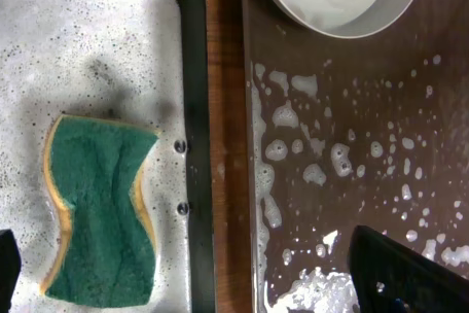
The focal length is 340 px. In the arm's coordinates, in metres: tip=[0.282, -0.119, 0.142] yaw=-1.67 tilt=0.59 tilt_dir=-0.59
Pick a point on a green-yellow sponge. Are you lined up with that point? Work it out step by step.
Green-yellow sponge: pixel (103, 210)
Where the gripper would land: (126, 191)
Error right in the image ~ -0.015 m
Error up in the image ~ -0.013 m
Image right, in the arm's axes = (cos(yaw), sin(yaw)) = (cos(-1.67), sin(-1.67)) = (-0.099, -0.995)
Image up, in the arm's axes = (-sin(yaw), cos(yaw)) = (0.995, -0.099)
Move = error right * image right + error up * image up = -0.015 * (-0.099, -0.995) + (-0.013) * (0.995, -0.099) = (-0.011, 0.016) m
Goal = tip + move = (0.282, -0.119) + (-0.011, 0.016) = (0.271, -0.103) m
Distance to move = sqrt((-0.011)**2 + 0.016**2) = 0.019 m
Lined up (within 0.02 m)? 0.019 < 0.02, so yes
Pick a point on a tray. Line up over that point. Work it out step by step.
Tray: pixel (371, 149)
Where the gripper would land: (126, 191)
Error right in the image ~ 0.231 m
Error up in the image ~ 0.027 m
Image right, in the arm's axes = (cos(yaw), sin(yaw)) = (cos(-1.67), sin(-1.67)) = (-0.099, -0.995)
Image up, in the arm's axes = (-sin(yaw), cos(yaw)) = (0.995, -0.099)
Move = error right * image right + error up * image up = 0.231 * (-0.099, -0.995) + 0.027 * (0.995, -0.099) = (0.004, -0.233) m
Goal = tip + move = (0.282, -0.119) + (0.004, -0.233) = (0.286, -0.352) m
Distance to move = sqrt(0.004**2 + (-0.233)**2) = 0.233 m
Lined up already (within 0.02 m)? 0.233 >= 0.02, so no
